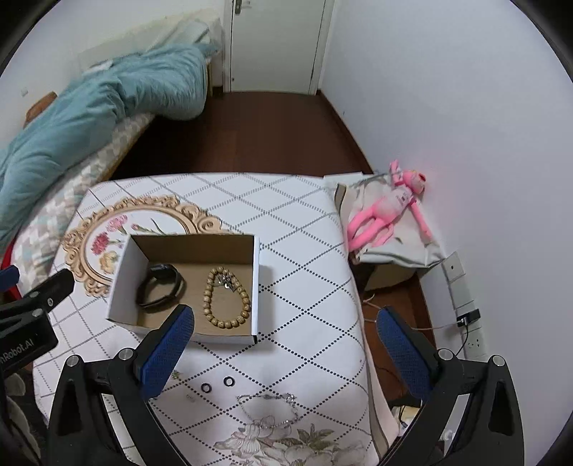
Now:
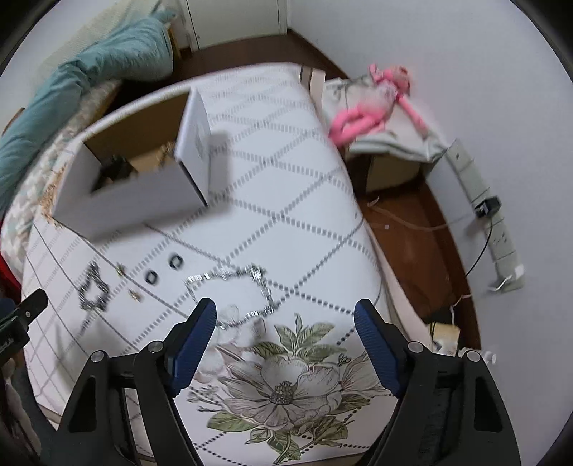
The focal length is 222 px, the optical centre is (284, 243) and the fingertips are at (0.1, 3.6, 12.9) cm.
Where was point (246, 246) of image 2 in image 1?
[284, 379]
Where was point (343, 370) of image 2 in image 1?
[335, 454]
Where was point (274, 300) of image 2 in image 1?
[299, 415]
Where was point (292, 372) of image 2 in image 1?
[304, 454]
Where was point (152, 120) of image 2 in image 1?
[210, 243]
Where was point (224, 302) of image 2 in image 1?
[265, 413]
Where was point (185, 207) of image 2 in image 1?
[239, 343]
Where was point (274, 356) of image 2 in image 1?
[294, 445]
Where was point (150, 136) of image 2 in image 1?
[204, 254]
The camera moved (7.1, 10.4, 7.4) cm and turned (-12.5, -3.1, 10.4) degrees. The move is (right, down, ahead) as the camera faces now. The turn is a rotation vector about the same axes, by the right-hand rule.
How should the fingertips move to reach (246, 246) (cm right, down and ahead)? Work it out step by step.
Match in image 1: (284, 379)
Lens distortion: too large to triangulate
Estimated depth ≈ 18.7 cm
Right of the camera = (x - centre x) * depth / focal length = (246 - 284) * 18.7 / 222 = -3.2 cm
Down from the camera = (y - centre y) * depth / focal length = (246 - 243) * 18.7 / 222 = 0.3 cm
From the fingertips = (right, down, depth) - fingertips = (-3.2, 0.3, 18.7) - (0.1, 3.6, 12.9) = (-3.3, -3.3, 5.8) cm
Between the fingers? no
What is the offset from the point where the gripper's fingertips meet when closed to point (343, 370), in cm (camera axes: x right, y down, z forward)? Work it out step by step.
Match in image 1: (335, 454)
Lens distortion: too large to triangulate
Estimated depth ≈ 14.8 cm
Right of the camera ≈ 4.6 cm
Down from the camera ≈ 9.8 cm
From the fingertips = (right, down, depth) - fingertips = (4.6, 9.8, 14.8) - (0.1, 3.6, 12.9) = (4.5, 6.2, 1.9) cm
Between the fingers? no
